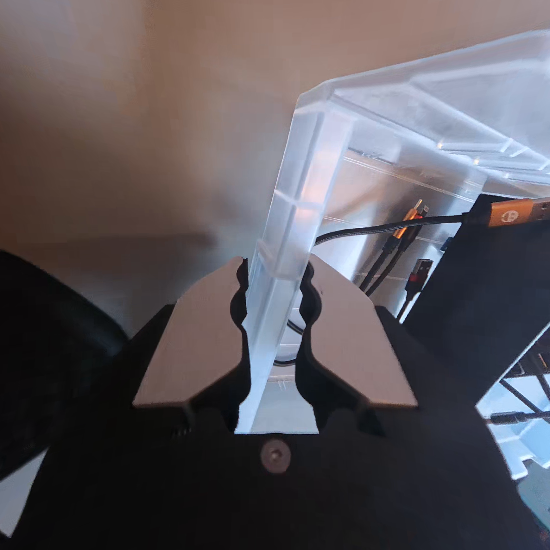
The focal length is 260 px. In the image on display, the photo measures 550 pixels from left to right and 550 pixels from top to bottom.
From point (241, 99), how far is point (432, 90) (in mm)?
85

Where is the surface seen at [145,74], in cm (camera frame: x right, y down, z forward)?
(-5.4, -8.4, 10.7)

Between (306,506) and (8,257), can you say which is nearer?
(306,506)

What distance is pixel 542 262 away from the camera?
0.453ft

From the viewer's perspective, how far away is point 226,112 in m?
0.122

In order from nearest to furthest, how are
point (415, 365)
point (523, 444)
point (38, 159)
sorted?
1. point (415, 365)
2. point (38, 159)
3. point (523, 444)

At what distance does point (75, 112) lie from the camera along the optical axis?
106 millimetres

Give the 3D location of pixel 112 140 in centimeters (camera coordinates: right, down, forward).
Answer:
(-7.2, -6.0, 11.4)

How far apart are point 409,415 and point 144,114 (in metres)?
0.147

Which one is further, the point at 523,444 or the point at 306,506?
the point at 523,444

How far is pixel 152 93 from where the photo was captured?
0.363 ft

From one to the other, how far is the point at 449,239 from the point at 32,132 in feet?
0.825

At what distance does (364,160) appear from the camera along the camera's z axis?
0.492 ft

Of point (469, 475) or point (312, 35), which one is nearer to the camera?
point (469, 475)

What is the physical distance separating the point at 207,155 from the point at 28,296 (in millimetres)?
107

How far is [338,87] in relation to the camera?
8.9 centimetres

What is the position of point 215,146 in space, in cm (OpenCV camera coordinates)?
(-2.9, -6.4, 12.7)

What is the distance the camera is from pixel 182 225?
0.460 feet

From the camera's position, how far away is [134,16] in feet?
0.324

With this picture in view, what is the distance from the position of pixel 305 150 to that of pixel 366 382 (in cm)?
8.3

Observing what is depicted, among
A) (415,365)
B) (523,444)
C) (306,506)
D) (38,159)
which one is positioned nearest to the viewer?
(306,506)

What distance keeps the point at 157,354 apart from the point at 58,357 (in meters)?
0.101

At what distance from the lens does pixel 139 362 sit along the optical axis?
0.238ft
